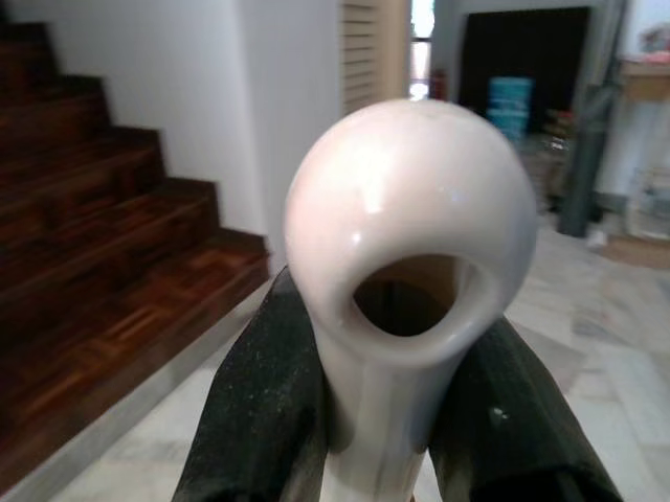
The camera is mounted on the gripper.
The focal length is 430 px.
1. What distance separates the spot at (476, 387) from the dustpan handle located at (407, 304)?
0.7 inches
2. which is deeper the spot at (45, 382) or the spot at (388, 392)
the spot at (45, 382)
3. How far is the spot at (45, 382) to the spot at (500, 331)?
40.9 inches
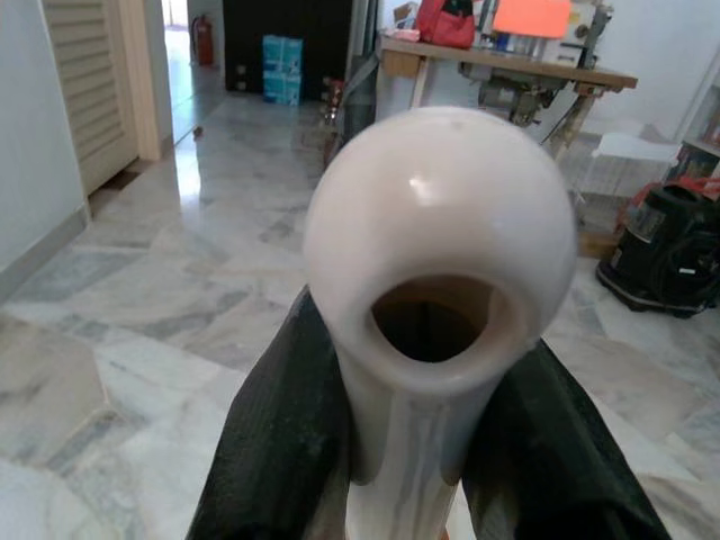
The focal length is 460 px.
4. What distance separates the spot at (349, 399) from the spot at (277, 345)?
0.5 inches
5. which is deeper the spot at (80, 493) or the spot at (349, 399)
the spot at (80, 493)
6. How far is the spot at (86, 434) to the spot at (695, 429)?
57.4 inches
